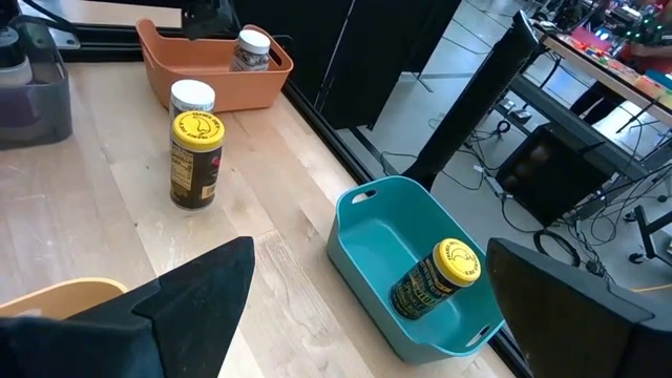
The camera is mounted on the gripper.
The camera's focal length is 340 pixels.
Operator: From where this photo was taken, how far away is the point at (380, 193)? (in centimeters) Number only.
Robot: 44.2
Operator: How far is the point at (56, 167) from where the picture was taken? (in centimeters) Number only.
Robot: 36.8
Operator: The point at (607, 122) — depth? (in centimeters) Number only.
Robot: 286.1
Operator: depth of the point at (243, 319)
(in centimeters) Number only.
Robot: 33.3
